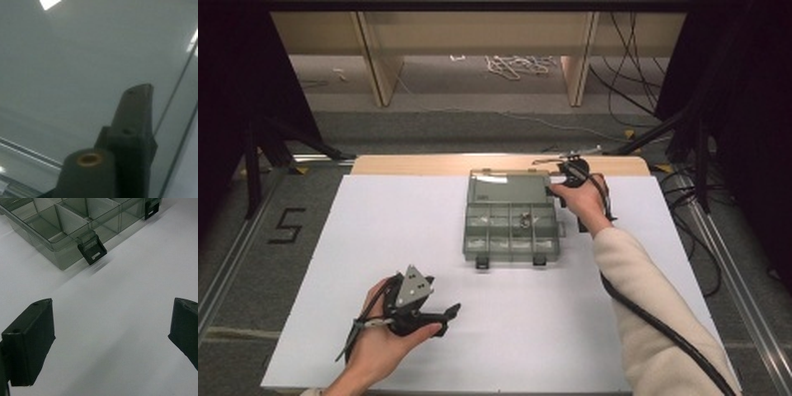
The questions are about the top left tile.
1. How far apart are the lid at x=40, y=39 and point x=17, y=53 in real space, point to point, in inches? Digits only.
0.6
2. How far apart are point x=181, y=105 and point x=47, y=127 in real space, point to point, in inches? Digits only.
2.5
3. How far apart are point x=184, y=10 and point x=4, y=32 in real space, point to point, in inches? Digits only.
3.9
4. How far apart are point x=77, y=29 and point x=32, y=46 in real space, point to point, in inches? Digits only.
1.0
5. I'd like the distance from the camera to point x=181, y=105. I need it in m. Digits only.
0.137
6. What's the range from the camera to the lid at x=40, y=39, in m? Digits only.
0.175
